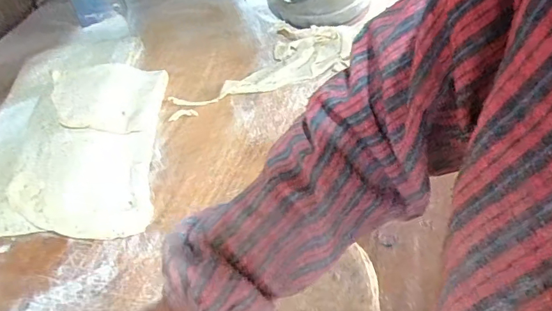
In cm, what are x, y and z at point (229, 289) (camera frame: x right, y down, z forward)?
(-3.3, 9.5, 32.3)

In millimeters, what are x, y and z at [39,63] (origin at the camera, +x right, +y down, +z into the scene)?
(-405, -157, 781)

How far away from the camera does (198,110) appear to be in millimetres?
678

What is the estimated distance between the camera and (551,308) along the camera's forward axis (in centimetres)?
16.7

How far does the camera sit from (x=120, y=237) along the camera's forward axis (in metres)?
0.516

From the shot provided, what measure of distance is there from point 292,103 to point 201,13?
0.325 m

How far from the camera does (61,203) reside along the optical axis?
536 mm

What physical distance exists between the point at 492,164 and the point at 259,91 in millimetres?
525

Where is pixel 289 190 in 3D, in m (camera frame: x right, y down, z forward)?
(0.010, 0.026, 0.340)

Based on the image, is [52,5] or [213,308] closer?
[213,308]

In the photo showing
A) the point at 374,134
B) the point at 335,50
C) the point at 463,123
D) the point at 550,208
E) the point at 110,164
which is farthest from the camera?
the point at 335,50

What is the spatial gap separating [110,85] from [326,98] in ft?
1.423

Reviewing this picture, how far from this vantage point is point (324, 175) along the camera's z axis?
1.085 ft

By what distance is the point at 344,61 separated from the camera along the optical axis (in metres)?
0.704

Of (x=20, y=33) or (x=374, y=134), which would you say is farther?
(x=20, y=33)

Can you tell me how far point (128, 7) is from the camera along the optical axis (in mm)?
886

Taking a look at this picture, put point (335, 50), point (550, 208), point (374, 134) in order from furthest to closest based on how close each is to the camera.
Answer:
point (335, 50) → point (374, 134) → point (550, 208)

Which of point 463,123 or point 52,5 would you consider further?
point 52,5

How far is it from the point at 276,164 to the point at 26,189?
1.173ft

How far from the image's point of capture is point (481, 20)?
21.8cm

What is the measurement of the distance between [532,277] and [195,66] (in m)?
0.643

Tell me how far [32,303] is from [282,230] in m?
0.302

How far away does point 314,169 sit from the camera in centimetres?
33.3
